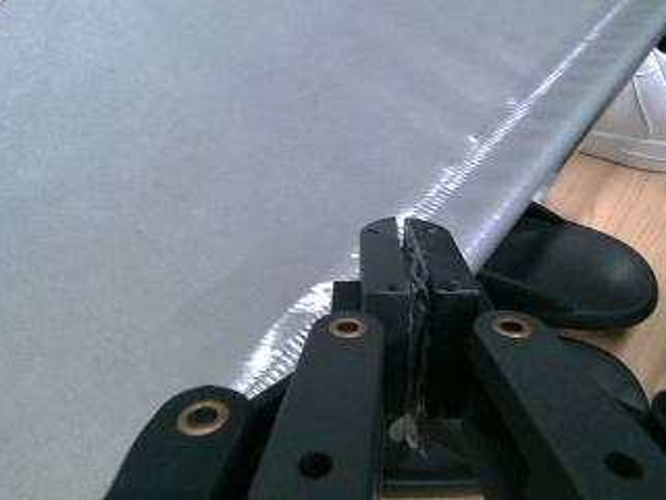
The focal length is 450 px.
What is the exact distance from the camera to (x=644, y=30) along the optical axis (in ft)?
0.695

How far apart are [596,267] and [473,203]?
0.726 ft

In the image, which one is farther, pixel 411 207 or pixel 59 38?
pixel 59 38

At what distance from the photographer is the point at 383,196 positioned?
164 mm

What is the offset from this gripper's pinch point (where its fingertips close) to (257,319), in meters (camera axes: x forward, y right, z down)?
(0.026, -0.038, 0.019)

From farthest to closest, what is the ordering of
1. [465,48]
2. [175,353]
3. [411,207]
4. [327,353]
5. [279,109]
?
[465,48]
[279,109]
[411,207]
[175,353]
[327,353]

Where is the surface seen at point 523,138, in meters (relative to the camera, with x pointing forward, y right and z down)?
(0.172, 0.074, -0.043)

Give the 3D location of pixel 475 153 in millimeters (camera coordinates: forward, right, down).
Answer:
(171, 55, -37)

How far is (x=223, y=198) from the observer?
6.34 inches

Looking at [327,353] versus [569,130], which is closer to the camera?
[327,353]

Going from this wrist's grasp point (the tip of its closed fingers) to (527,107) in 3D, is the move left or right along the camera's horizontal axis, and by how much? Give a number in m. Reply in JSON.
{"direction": "right", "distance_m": 0.066}

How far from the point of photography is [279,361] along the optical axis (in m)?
0.116

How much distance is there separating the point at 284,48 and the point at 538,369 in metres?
0.179

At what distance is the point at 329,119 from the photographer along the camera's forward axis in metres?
0.182

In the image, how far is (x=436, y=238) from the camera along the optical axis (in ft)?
0.323

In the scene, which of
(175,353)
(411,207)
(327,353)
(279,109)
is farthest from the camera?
(279,109)

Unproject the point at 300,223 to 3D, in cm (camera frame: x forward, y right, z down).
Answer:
(15.7, -1.1, -0.9)

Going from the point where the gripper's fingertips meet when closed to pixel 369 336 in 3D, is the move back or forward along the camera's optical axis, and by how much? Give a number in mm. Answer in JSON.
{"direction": "back", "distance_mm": 39}

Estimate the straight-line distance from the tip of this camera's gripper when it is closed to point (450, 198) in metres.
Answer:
0.058

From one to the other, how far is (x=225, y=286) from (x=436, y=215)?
0.242 feet

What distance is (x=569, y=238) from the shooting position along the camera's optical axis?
1.102ft

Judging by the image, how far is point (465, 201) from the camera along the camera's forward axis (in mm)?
157

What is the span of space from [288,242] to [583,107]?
13.2cm

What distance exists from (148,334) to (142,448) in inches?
3.37

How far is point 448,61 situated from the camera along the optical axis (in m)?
0.201

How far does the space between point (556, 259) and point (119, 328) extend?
29.8 centimetres

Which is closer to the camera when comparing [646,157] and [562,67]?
[562,67]
